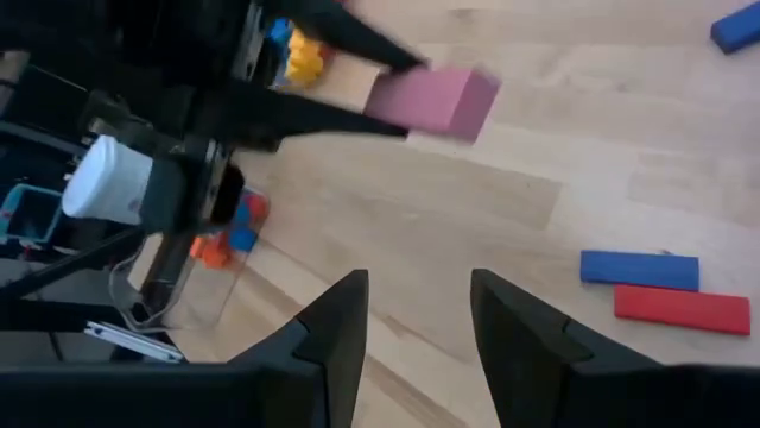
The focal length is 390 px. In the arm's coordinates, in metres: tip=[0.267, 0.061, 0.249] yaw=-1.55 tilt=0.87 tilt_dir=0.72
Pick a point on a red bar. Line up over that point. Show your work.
Red bar: pixel (683, 310)
Where the gripper would land: (590, 308)
Gap right in the image ≈ 0.061 m
Gap up in the image ≈ -0.002 m
Image right, in the arm's axes = (cos(yaw), sin(yaw)) = (cos(-1.55), sin(-1.55)) = (0.021, -1.000)
Image up, in the arm's axes = (-sin(yaw), cos(yaw)) = (1.000, 0.021)
Move = gap right × image right + gap up × image up = 0.061 × (0.021, -1.000) + (-0.002) × (1.000, 0.021) = (-0.001, -0.061) m
New position = tip + move = (0.267, 0.061) + (-0.001, -0.061) = (0.266, 0.000) m
Distance to move = √((-0.001)² + (-0.061)²) = 0.061 m
Lined up before moving (within 0.02 m)? 0.061 ≥ 0.02, so no
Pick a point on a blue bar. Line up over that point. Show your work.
Blue bar: pixel (641, 268)
Where the gripper would land: (590, 308)
Gap right in the image ≈ 0.041 m
Gap up in the image ≈ 0.029 m
Image right, in the arm's axes = (cos(yaw), sin(yaw)) = (cos(-1.55), sin(-1.55)) = (0.021, -1.000)
Image up, in the arm's axes = (-sin(yaw), cos(yaw)) = (1.000, 0.021)
Move = gap right × image right + gap up × image up = 0.041 × (0.021, -1.000) + 0.029 × (1.000, 0.021) = (0.030, -0.040) m
New position = tip + move = (0.267, 0.061) + (0.030, -0.040) = (0.297, 0.021) m
Distance to move = √(0.030² + (-0.040)²) = 0.050 m
Lined up before moving (within 0.02 m)? 0.050 ≥ 0.02, so no
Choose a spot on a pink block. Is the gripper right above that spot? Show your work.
Pink block: pixel (434, 98)
Where the gripper would land: (590, 308)
Gap right in the image ≈ -0.003 m
Gap up in the image ≈ 0.070 m
Image right, in the arm's axes = (cos(yaw), sin(yaw)) = (cos(-1.55), sin(-1.55)) = (0.021, -1.000)
Image up, in the arm's axes = (-sin(yaw), cos(yaw)) = (1.000, 0.021)
Move = gap right × image right + gap up × image up = -0.003 × (0.021, -1.000) + 0.070 × (1.000, 0.021) = (0.070, 0.004) m
New position = tip + move = (0.267, 0.061) + (0.070, 0.004) = (0.337, 0.065) m
Distance to move = √(0.070² + 0.004²) = 0.070 m
Lined up (within 0.02 m)? 0.070 ≥ 0.02, so no
